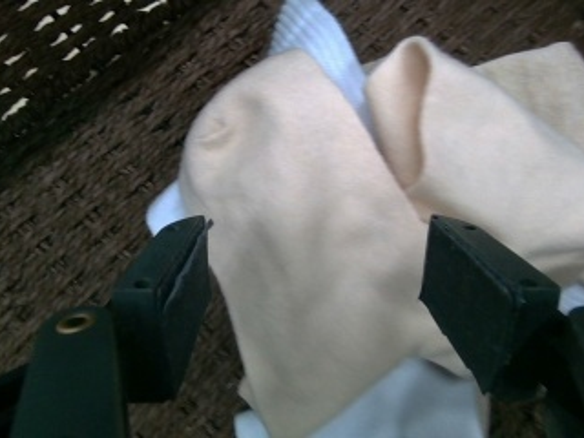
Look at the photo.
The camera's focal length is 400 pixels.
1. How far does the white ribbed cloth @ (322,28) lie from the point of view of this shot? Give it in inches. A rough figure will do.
6 in.
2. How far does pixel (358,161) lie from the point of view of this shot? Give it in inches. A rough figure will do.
5 in.
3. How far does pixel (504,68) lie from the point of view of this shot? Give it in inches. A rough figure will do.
6 in.
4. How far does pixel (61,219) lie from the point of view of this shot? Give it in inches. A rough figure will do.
7 in.
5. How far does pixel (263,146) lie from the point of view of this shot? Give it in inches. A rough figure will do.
5 in.
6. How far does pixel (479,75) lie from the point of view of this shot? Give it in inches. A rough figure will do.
5 in.
